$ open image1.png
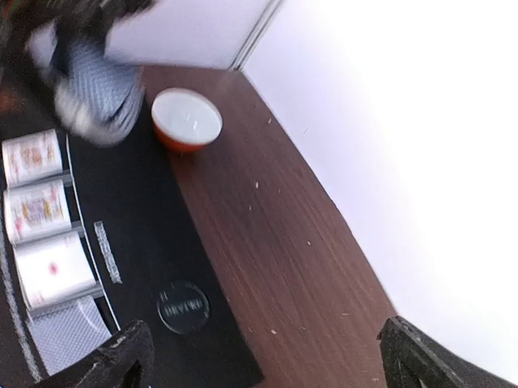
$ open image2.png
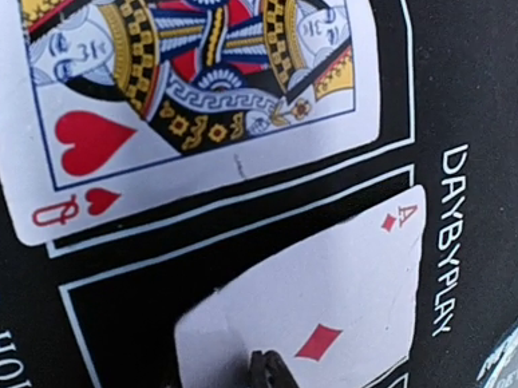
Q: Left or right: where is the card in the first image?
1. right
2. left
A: 2.
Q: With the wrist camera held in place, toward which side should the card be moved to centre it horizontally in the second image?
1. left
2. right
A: 2.
